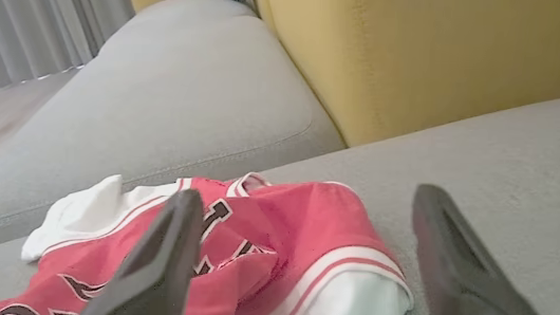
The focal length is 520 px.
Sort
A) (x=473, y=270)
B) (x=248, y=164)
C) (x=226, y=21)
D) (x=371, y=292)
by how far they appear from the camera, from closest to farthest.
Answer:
1. (x=473, y=270)
2. (x=371, y=292)
3. (x=248, y=164)
4. (x=226, y=21)

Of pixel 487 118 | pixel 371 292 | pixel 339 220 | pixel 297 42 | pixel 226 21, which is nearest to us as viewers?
pixel 371 292

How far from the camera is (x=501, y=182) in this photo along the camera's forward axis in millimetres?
364

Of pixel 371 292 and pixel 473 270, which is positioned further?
pixel 371 292

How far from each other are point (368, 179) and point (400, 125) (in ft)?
0.734

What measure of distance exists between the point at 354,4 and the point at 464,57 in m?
0.139

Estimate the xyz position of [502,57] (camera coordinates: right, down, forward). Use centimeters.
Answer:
(25.6, -11.5, 59.0)

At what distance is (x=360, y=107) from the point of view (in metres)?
0.643

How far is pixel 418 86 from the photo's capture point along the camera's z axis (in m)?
0.597

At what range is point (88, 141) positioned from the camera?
0.753 metres

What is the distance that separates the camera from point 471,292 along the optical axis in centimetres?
8.0

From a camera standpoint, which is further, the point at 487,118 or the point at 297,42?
the point at 297,42

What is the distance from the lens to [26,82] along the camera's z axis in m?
3.627

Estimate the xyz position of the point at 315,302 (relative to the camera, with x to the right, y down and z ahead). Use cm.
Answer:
(1.7, 7.2, 25.5)

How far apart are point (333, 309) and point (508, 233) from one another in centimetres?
13.2

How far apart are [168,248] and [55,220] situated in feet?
1.301

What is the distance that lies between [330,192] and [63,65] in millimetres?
3845

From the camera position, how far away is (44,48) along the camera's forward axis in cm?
371.6

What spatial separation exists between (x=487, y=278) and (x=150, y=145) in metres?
0.656

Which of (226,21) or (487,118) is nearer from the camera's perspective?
(487,118)

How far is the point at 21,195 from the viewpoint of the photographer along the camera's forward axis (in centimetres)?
68.1

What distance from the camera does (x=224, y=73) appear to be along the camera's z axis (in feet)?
3.116

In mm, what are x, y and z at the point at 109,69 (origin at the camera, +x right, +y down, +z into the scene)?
(-398, -206, 1231)
